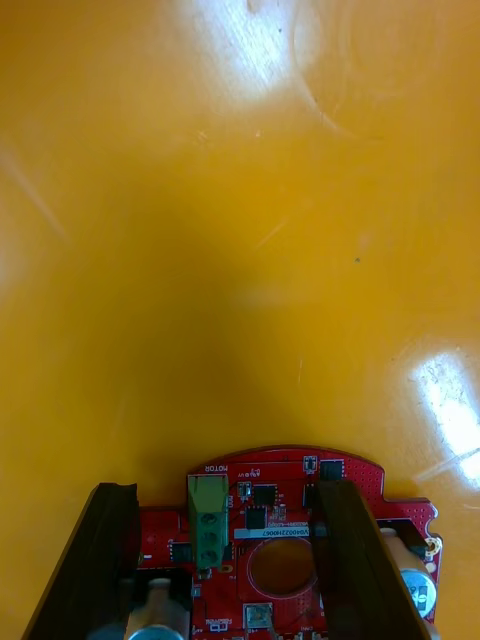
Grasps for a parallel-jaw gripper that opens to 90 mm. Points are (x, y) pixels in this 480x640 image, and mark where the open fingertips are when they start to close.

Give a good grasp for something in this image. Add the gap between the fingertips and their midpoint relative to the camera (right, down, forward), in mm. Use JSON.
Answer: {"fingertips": [[150, 516], [269, 516]], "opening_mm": 32, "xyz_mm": [-5, 55, 104]}

